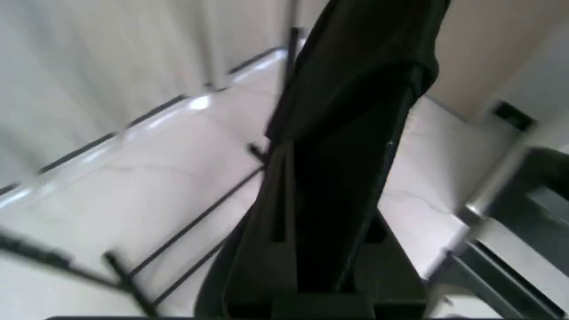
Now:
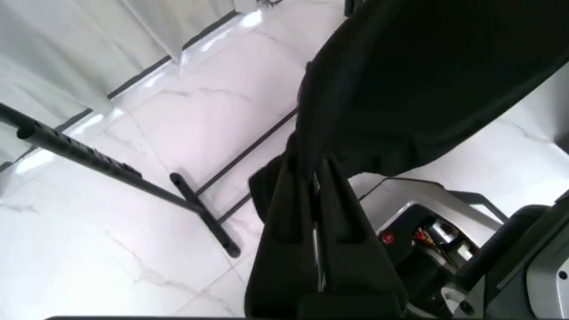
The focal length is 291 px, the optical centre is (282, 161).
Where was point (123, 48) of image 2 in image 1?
[65, 125]
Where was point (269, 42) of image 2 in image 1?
[214, 123]
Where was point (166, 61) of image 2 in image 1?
[109, 138]
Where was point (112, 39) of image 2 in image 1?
[55, 117]
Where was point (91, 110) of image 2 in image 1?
[16, 185]
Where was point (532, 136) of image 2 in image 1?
[437, 208]
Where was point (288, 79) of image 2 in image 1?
[230, 157]
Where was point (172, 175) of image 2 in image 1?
[105, 254]
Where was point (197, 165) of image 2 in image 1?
[134, 243]
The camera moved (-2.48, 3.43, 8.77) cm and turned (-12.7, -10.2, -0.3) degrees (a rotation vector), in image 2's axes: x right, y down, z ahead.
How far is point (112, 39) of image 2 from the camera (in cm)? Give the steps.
Match in image 1: (55, 117)
Lens distortion: small
Corrected for the turn = (55, 117) rotated by (12.7, 10.2, 0.3) degrees = (120, 56)
Disparity in y = 56 - 39 = 17 px
Pixels from centre = 56 - 161 = -105 px
Depth = (focal length · move down - pixels from centre · move ahead) / disparity = (291 · 3.43 - (-105) · 8.77) / 17 = (998.13 - (-920.85)) / 17 = 1918.98 / 17 = 112.9 cm
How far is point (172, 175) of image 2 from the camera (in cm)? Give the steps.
Match in image 1: (105, 254)
Lens distortion: small
Corrected for the turn = (105, 254) rotated by (12.7, 10.2, 0.3) degrees = (175, 181)
Disparity in y = 181 - 175 = 6 px, too small to triangulate
Depth by eye ≈ 110.4 cm
